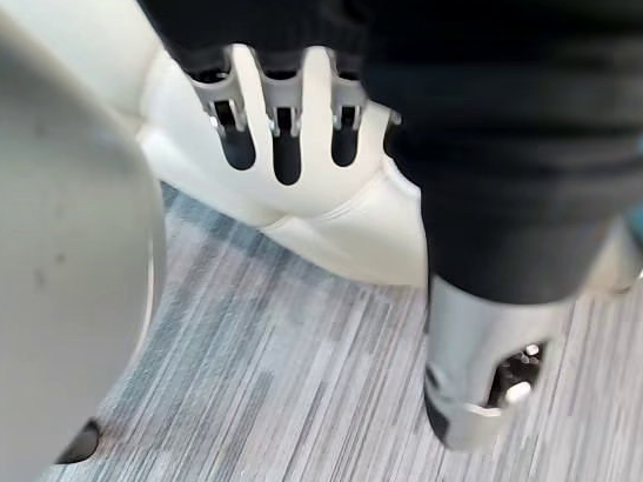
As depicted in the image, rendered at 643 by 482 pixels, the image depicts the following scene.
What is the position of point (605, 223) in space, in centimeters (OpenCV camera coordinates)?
(4.5, -0.3, 5.6)

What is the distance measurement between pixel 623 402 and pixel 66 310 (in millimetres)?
1701

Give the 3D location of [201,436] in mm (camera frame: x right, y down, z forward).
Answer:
(-195, 319, 587)

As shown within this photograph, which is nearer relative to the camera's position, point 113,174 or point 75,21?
point 113,174

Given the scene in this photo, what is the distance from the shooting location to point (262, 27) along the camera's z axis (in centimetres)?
7.8

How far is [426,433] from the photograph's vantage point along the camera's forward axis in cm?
81.9

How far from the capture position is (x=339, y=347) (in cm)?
72.7

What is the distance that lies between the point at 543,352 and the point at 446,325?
2.0 centimetres

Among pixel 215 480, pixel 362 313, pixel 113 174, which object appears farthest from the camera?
pixel 362 313

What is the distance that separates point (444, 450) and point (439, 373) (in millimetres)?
930

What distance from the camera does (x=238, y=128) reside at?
168mm

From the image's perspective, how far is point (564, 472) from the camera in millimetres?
1050

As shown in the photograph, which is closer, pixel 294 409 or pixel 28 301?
pixel 28 301

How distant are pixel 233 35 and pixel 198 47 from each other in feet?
0.040

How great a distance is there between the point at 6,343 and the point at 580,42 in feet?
0.784

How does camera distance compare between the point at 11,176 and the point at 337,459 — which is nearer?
the point at 11,176

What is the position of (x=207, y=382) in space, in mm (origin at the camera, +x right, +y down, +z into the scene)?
(-189, 235, 597)

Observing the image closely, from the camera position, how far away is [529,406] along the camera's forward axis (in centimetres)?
98.7

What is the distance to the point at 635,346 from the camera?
1341 mm

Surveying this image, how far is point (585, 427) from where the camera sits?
44.21 inches

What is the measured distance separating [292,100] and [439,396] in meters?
0.133

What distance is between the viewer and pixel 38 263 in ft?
0.610

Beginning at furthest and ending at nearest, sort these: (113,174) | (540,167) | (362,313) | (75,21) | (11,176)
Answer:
(362,313) → (75,21) → (113,174) → (11,176) → (540,167)
